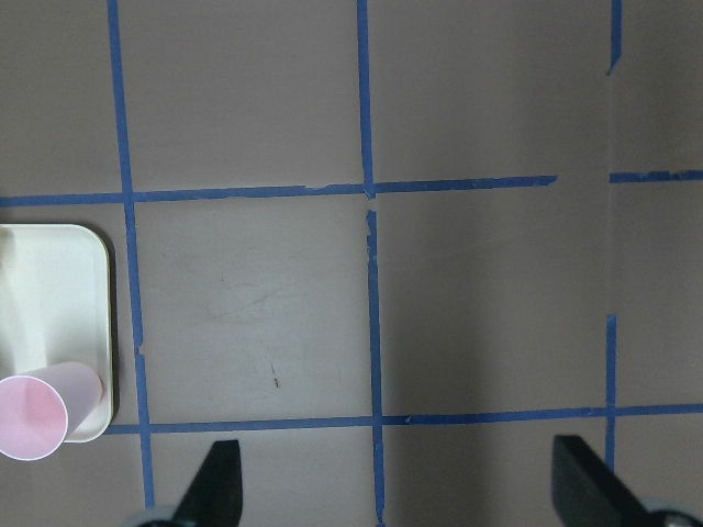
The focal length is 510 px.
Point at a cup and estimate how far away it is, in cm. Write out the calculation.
Position in the image: (45, 401)
Edge pixels: (37, 369), (58, 446)
Apparent span = sqrt((58 - 37)^2 + (446 - 369)^2) = 80 px
Physical span ≈ 7.2 cm
Distance from the camera = focal length * physical span / apparent span = 510 * 7.2 / 80 = 45.9 cm
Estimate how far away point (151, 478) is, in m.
0.54
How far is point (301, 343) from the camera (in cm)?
52.2
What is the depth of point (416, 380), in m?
0.53
